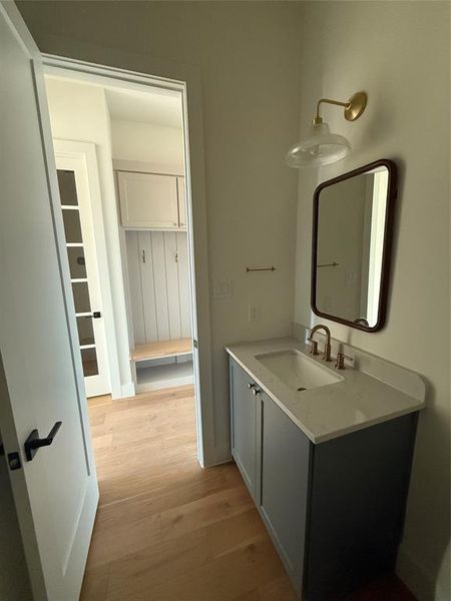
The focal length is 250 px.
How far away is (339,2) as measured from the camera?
1245 millimetres

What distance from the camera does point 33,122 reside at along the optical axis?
1.02 meters

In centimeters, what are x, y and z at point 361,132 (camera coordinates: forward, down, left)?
(120, -79, -64)

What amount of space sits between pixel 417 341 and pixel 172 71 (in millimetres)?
1725

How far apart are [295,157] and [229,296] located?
84 cm

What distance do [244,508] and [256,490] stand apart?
0.22 metres

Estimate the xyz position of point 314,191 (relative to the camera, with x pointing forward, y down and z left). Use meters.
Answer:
(1.54, -0.66, -0.54)

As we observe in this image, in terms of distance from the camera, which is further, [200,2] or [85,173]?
[85,173]

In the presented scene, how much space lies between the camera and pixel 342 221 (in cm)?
139

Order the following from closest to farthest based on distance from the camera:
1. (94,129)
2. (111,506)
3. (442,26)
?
1. (442,26)
2. (111,506)
3. (94,129)

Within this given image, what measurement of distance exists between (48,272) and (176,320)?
84.6 inches

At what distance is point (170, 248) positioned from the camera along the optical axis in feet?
9.83

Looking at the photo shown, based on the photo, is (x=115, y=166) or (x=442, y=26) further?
(x=115, y=166)

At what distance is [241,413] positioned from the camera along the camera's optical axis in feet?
5.04

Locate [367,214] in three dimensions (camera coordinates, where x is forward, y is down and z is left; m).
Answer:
(1.22, -0.41, -0.68)

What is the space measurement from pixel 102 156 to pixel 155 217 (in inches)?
26.9

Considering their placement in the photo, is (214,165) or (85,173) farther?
(85,173)

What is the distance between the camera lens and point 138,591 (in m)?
1.12

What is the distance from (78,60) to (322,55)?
4.09 feet

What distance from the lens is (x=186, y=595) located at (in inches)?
43.4

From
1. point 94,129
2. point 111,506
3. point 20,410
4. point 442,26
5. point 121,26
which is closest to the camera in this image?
point 20,410

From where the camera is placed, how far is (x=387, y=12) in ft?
3.38

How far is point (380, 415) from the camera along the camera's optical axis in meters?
0.93
